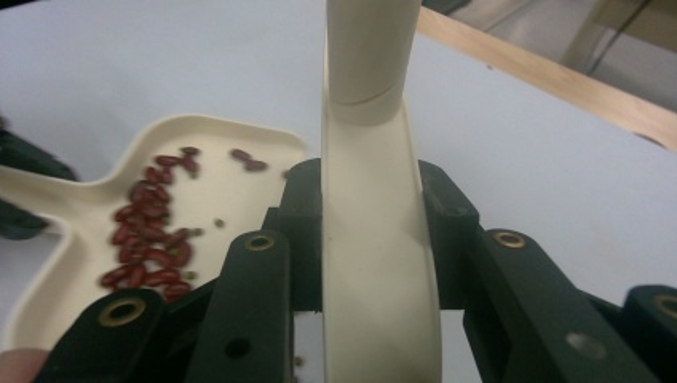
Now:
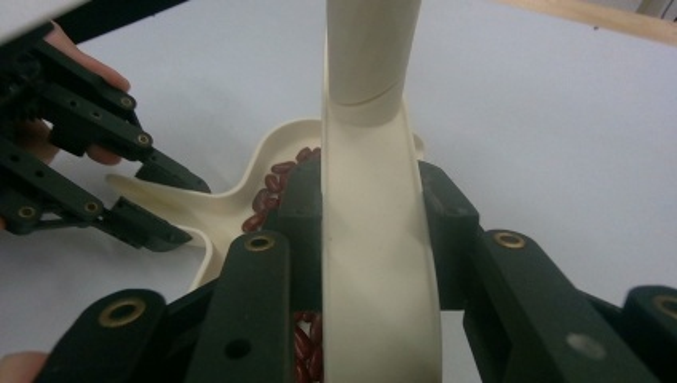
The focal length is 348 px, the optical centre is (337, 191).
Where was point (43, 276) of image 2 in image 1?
out of view
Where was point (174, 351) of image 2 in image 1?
on the gripper
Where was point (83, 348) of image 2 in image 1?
on the gripper
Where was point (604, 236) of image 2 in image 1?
hidden
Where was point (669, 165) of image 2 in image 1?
[513, 215]
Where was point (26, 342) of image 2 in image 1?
out of view
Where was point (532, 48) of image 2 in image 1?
[427, 82]
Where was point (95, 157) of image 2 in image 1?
out of view
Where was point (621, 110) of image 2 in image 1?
[489, 156]
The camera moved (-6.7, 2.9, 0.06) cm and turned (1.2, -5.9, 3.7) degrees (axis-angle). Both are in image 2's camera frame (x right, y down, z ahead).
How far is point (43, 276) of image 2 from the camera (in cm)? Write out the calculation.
In image 1: out of view, so can't triangulate
Depth by eye: about 19.5 cm
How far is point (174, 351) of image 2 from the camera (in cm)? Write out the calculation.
In image 1: it moves with the camera, so can't triangulate
Depth by eye: about 6.1 cm
